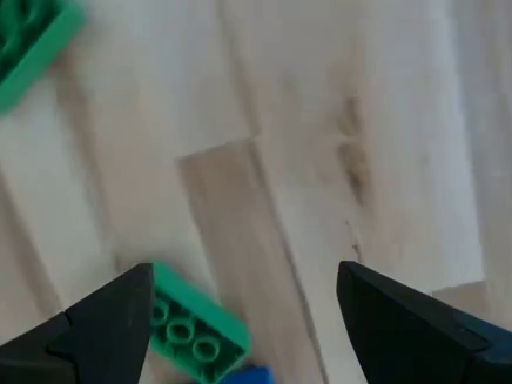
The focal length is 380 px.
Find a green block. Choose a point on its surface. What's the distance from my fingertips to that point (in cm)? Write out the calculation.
Where the fingertips would meet: pixel (251, 277), depth ≈ 10.9 cm
Green block: pixel (200, 336), depth ≈ 18.8 cm
Forward = object depth - fingertip depth = 18.8 - 10.9 = 7.9 cm
Right of the fingertips ≈ -1.8 cm
Down from the fingertips ≈ 4.3 cm
Total distance = √(forward² + right² + down²) = √(7.9² + (-1.8)² + 4.3²) = 9.2 cm
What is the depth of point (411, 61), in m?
0.163
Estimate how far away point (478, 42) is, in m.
0.159
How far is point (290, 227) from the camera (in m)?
0.190
